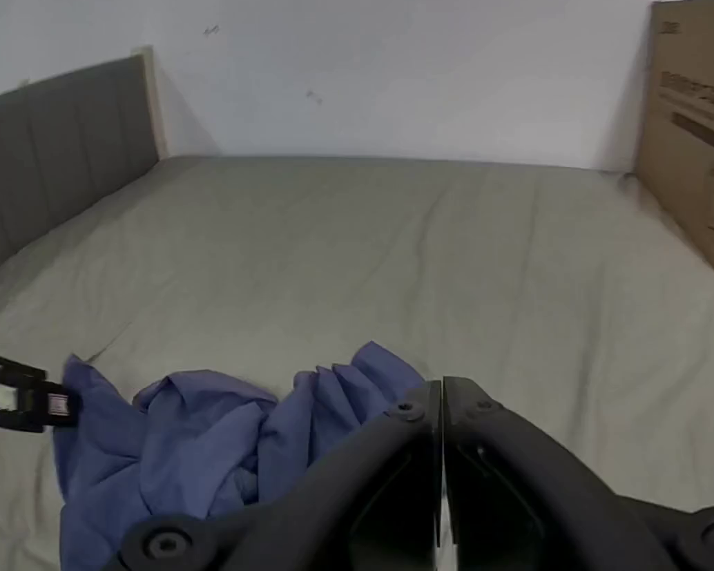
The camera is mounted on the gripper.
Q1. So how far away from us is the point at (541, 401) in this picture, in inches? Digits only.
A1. 15.0

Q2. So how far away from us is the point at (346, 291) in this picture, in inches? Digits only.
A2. 23.2

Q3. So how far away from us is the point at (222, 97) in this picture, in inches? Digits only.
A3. 43.5

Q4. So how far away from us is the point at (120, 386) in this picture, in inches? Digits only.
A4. 17.8

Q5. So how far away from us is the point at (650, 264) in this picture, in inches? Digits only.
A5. 21.7

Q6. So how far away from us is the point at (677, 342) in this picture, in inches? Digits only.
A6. 15.7

